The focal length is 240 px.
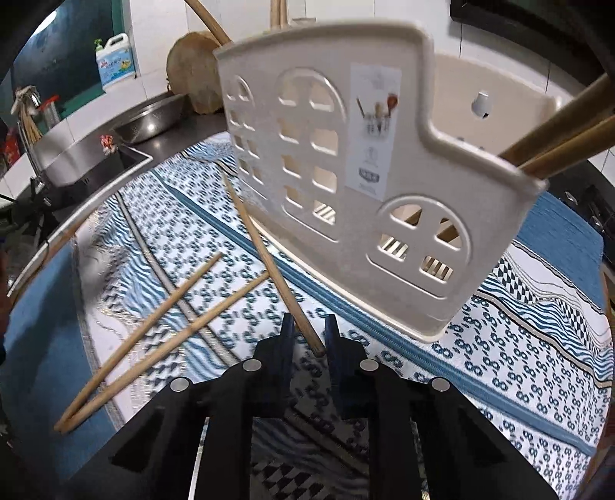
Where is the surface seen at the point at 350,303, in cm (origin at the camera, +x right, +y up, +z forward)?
(2.8, -2.6, 14.7)

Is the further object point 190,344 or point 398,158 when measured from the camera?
point 190,344

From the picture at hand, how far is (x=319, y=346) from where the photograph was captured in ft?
0.427

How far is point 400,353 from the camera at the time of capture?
12.4 cm

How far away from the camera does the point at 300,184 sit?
0.120 metres

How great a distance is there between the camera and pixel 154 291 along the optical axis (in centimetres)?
16.4

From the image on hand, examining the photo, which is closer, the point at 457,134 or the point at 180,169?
the point at 457,134

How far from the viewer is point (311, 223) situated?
0.436 ft

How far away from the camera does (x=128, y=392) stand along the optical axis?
11.0 cm

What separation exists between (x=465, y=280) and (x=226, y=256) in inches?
6.46

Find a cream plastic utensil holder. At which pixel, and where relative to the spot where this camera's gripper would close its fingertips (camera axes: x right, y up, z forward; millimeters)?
(346, 162), offset (15, 77, -40)

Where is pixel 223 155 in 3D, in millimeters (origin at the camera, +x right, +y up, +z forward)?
(-120, 153, 301)

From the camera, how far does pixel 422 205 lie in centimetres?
7.8

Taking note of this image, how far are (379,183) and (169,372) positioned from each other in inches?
6.30

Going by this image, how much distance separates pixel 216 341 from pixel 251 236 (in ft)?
0.288

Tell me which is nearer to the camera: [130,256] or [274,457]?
[274,457]

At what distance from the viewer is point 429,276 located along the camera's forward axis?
0.316 ft

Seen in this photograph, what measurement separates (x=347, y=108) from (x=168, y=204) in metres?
0.238
